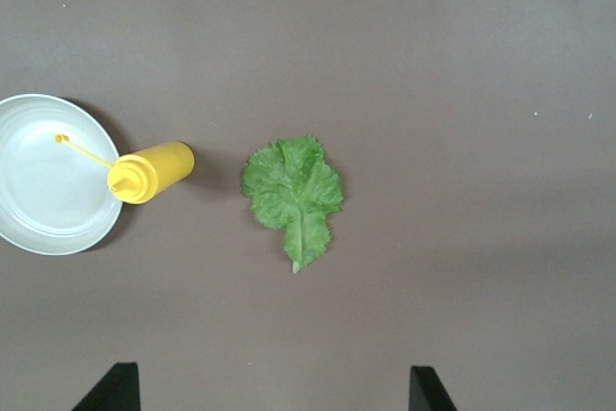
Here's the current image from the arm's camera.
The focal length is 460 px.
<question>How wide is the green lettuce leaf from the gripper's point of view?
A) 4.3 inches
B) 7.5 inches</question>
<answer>A)</answer>
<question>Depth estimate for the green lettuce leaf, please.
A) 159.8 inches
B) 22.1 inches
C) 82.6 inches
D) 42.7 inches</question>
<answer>B)</answer>
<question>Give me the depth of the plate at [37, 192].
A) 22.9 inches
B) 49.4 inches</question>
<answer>A)</answer>
